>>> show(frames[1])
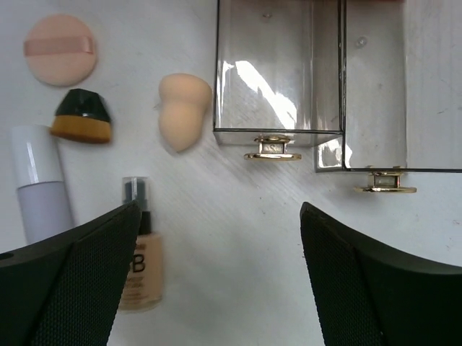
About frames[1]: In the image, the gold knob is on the right.
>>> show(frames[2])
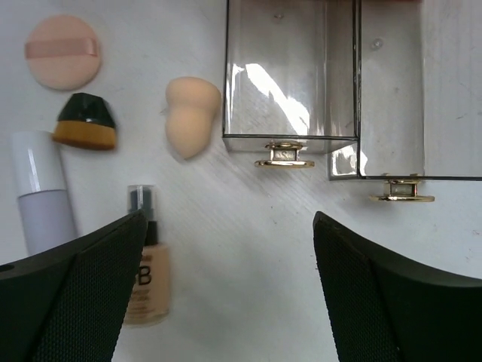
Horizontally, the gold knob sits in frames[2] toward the right.
